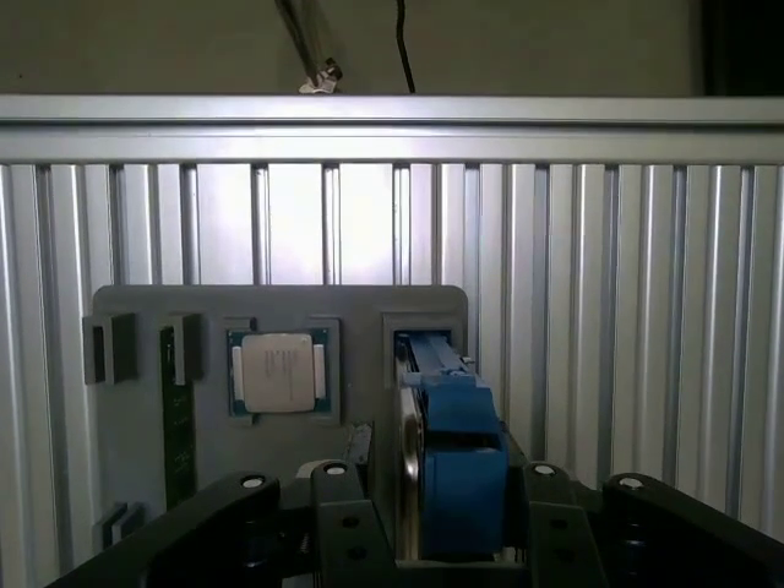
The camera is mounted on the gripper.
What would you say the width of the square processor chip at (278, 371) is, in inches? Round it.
About 2 inches across.
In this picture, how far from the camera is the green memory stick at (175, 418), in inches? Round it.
Roughly 10 inches from the viewpoint.
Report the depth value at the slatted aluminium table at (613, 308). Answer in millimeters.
I'd say 279 millimeters.
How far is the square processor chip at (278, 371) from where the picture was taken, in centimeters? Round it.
It's 25 centimeters away.
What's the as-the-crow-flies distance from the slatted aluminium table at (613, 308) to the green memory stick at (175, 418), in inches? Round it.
The distance is about 10 inches.
